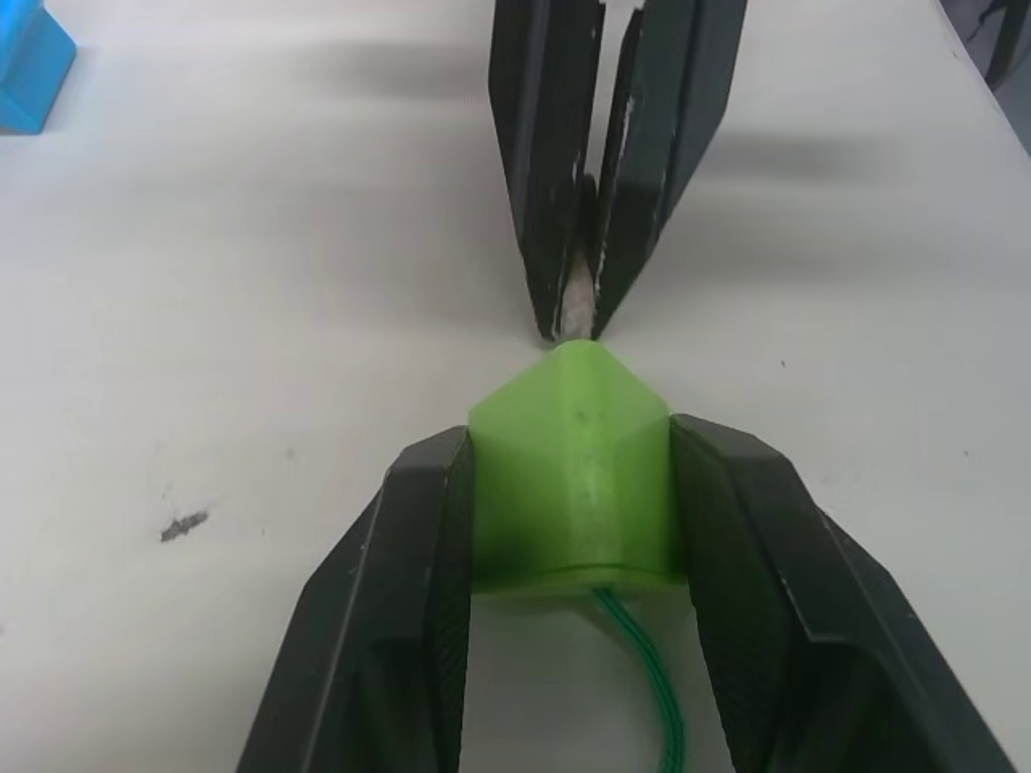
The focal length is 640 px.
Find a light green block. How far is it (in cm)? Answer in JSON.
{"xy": [574, 466], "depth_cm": 7.9}
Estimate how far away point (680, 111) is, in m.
0.090
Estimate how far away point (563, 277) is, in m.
0.100
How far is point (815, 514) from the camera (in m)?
0.067
